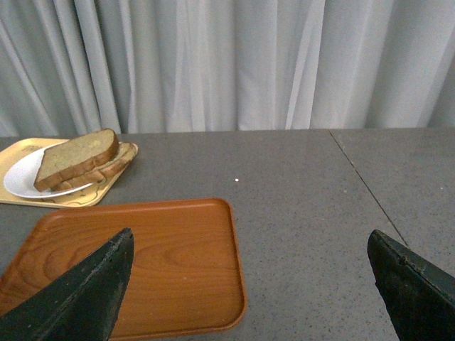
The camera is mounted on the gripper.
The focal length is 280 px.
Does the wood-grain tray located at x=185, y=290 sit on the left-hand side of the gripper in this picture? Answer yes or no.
yes
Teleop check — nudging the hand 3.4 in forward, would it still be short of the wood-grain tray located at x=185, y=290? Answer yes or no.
yes
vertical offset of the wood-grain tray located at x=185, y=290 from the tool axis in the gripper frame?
down by 8.9 in
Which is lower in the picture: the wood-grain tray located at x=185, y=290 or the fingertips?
the wood-grain tray located at x=185, y=290
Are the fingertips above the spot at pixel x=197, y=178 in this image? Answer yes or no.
no
